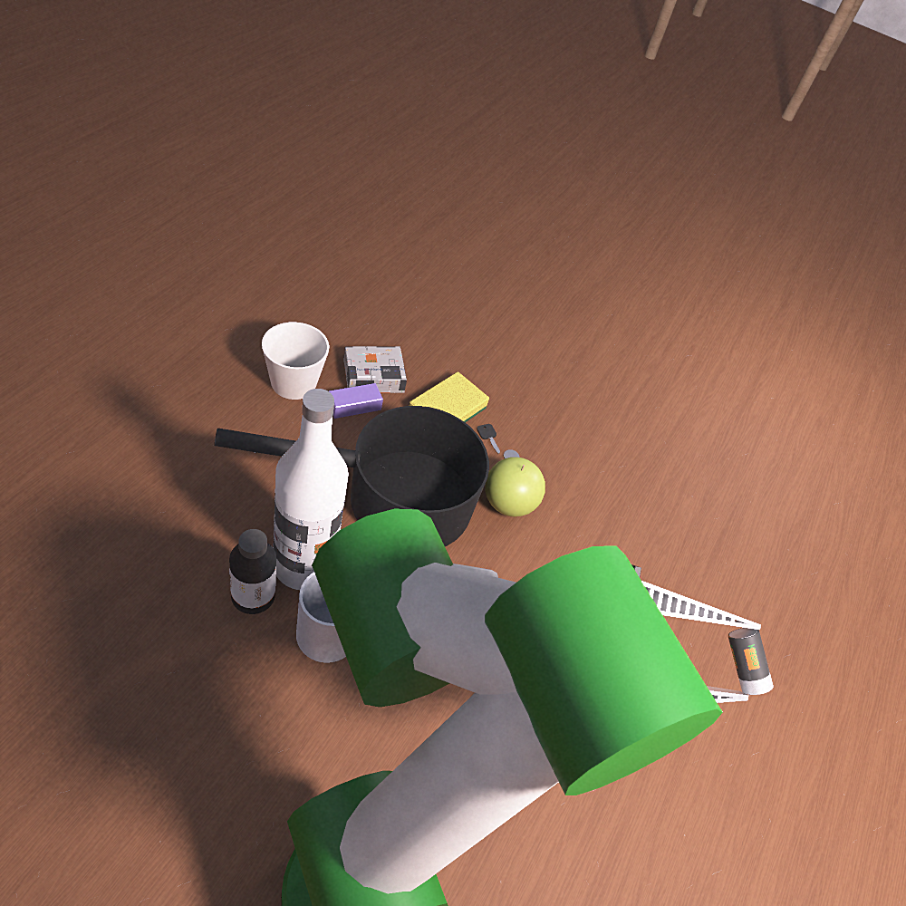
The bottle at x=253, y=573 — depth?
0.896 m
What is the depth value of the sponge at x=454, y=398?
1.204 m
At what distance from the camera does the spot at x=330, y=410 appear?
0.785 m
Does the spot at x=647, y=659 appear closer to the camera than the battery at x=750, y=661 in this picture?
yes
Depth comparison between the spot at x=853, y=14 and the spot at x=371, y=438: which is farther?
the spot at x=853, y=14
